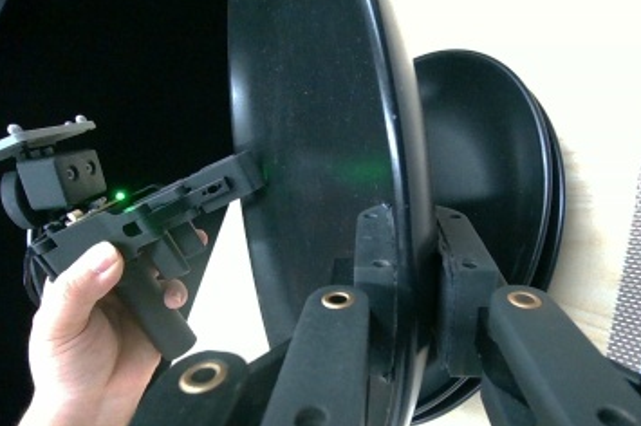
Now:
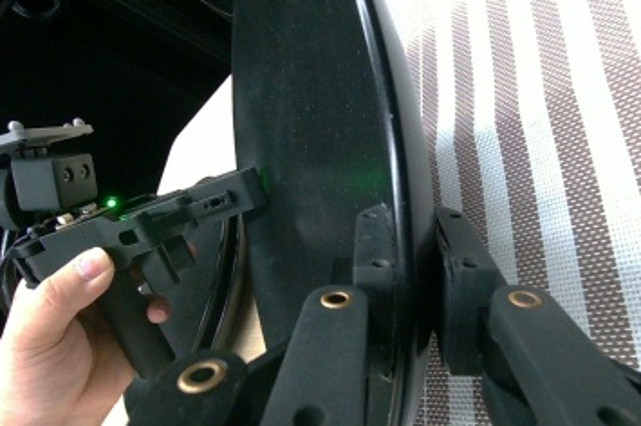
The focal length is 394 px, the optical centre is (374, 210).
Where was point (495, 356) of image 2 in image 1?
on the gripper
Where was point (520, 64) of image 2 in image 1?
out of view
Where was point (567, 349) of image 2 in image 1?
on the gripper
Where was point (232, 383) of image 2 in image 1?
on the gripper
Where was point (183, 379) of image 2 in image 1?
on the gripper
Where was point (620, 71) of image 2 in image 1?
out of view
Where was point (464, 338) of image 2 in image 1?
on the gripper
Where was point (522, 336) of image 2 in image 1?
on the gripper
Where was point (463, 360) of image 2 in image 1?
on the gripper
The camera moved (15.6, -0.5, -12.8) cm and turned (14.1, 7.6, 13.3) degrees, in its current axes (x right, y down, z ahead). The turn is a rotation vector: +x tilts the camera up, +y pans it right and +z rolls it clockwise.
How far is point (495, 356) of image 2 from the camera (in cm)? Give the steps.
Match in image 1: it moves with the camera, so can't triangulate
Depth ≈ 7.0 cm
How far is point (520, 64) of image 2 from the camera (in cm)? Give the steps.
Match in image 1: out of view, so can't triangulate
Depth ≈ 17.9 cm
